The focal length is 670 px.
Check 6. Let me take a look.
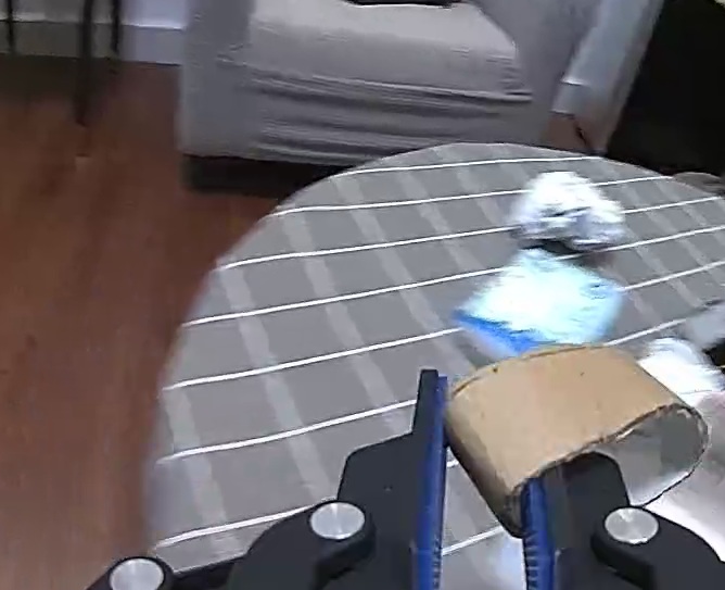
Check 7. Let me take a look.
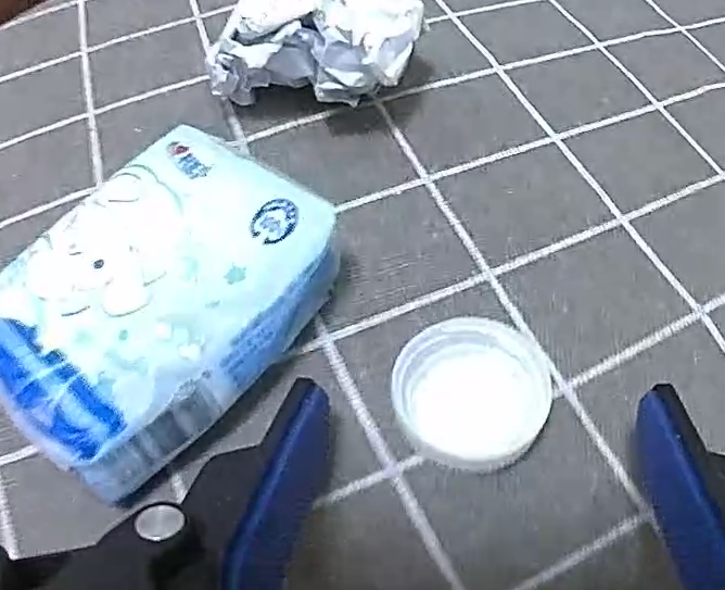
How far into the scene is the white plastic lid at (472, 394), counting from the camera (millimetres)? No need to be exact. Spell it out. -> One hundred thirty-one millimetres
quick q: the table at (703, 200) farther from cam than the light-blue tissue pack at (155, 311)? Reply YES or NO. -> YES
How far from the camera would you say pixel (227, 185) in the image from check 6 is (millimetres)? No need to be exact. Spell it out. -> One thousand two hundred sixty-eight millimetres
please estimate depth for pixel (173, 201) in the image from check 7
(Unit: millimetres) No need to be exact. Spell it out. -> One hundred forty-three millimetres
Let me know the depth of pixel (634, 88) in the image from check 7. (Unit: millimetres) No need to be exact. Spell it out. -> One hundred ninety-one millimetres
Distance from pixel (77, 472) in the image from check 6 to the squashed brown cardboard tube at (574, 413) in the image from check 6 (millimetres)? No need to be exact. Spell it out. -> Eight hundred six millimetres
